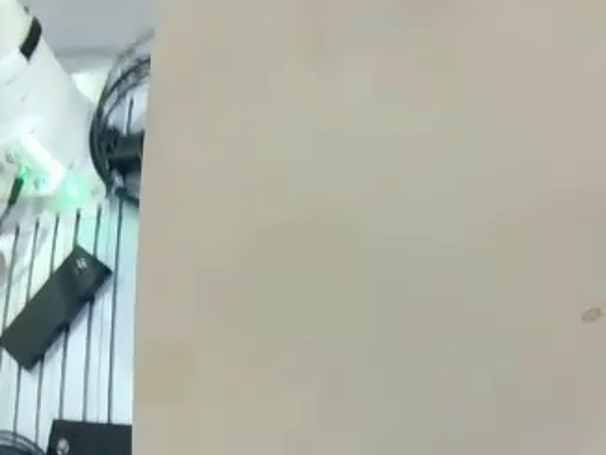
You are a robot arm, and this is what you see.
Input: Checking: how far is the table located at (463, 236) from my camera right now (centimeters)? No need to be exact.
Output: Looks like 51 centimeters.
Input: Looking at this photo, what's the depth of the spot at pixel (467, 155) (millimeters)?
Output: Roughly 548 millimeters from the viewpoint.
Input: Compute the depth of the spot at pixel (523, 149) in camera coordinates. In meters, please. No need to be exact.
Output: The camera is 0.54 meters from the spot at pixel (523, 149).
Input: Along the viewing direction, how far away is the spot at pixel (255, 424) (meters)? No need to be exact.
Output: About 0.46 meters.
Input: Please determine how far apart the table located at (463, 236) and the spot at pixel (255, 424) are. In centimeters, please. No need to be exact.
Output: Around 21 centimeters, point to point.
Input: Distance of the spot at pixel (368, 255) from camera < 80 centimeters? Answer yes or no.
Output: yes
